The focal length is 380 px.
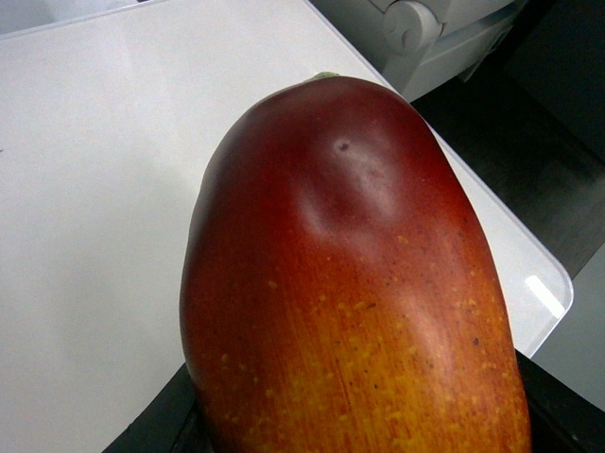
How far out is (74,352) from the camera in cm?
15.5

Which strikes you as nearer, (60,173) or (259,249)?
(259,249)

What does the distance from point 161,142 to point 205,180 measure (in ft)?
0.48

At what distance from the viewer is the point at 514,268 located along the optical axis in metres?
0.21

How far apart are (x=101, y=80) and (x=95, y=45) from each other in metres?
0.03

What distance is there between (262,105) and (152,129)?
154 millimetres

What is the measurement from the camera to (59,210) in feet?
0.59

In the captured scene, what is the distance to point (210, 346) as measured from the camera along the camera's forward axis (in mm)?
63

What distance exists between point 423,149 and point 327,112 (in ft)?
0.07

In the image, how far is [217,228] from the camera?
6.8cm

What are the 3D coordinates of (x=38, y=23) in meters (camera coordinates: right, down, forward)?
(-0.156, -0.121, 0.215)

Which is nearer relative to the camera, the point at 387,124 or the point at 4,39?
the point at 387,124

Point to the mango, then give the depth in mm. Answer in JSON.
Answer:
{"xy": [350, 274], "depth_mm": 60}

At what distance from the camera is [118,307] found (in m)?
0.17

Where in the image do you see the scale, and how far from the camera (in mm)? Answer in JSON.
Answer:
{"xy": [86, 189], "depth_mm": 186}

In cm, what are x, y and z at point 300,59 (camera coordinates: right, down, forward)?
(-0.8, -11.6, 25.1)

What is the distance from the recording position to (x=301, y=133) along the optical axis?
0.07 m

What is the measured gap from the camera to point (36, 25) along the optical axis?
0.21m

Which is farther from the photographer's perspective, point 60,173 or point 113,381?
point 60,173
